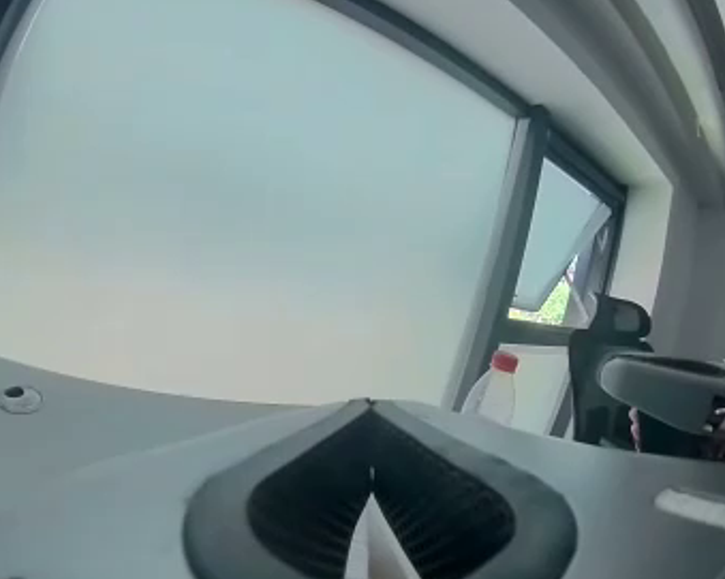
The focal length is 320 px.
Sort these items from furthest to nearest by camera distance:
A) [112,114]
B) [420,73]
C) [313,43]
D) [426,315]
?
[426,315] → [420,73] → [313,43] → [112,114]

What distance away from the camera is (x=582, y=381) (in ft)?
3.418

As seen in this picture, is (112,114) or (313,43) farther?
(313,43)

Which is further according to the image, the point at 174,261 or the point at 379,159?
the point at 379,159

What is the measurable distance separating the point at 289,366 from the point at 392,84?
0.903 m

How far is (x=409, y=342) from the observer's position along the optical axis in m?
1.110

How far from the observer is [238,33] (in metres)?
0.643

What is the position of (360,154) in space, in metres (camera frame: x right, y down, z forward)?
(-0.008, -0.386, 0.871)

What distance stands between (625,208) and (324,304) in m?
1.711

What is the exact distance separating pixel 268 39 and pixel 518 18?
66.7cm

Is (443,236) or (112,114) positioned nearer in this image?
(112,114)

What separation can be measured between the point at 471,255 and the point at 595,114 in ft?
2.333

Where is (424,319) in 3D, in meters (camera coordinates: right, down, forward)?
(0.215, 0.106, 1.114)

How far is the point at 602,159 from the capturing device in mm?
1208

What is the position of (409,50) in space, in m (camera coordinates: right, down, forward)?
(0.145, -0.743, 0.835)

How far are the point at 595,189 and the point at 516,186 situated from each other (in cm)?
66.2

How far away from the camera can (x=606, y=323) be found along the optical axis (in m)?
1.091

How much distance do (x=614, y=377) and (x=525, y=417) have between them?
5.495 feet

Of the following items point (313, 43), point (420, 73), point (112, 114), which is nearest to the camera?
point (112, 114)

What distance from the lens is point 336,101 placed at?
2.626 feet

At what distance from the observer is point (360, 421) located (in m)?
0.087

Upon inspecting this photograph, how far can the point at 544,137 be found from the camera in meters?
1.064

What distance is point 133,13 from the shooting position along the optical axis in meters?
0.521
